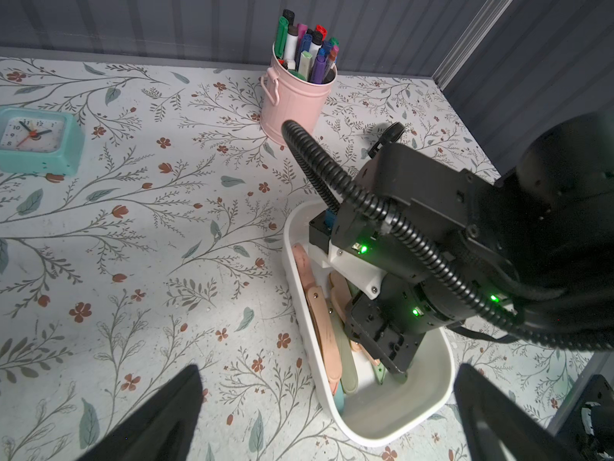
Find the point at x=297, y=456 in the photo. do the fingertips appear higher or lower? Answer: Higher.
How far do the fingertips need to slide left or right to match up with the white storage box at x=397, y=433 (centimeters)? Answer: 6.6 to the right
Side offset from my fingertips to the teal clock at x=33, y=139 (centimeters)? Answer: 30.8 to the left
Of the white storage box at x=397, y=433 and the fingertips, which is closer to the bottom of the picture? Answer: The white storage box at x=397, y=433.
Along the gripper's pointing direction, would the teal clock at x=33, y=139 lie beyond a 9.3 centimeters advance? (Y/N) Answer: Y.
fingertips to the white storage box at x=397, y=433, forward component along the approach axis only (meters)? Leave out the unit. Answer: 0.072
